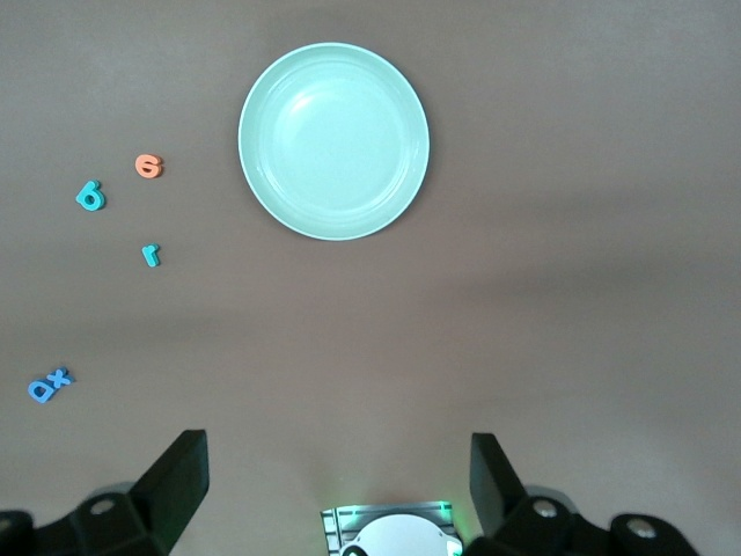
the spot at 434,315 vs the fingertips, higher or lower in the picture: higher
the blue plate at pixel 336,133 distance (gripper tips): 38.5 centimetres
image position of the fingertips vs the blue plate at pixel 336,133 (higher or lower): lower
